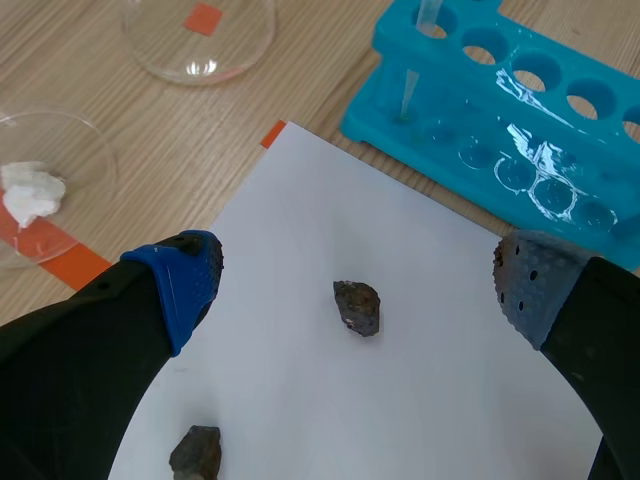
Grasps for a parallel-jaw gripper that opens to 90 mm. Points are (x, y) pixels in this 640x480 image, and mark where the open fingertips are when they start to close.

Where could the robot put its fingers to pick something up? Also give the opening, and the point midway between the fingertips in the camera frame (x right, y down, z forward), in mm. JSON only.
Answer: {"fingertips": [[314, 318], [399, 299]], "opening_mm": 41, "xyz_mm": [16, 29, 186]}

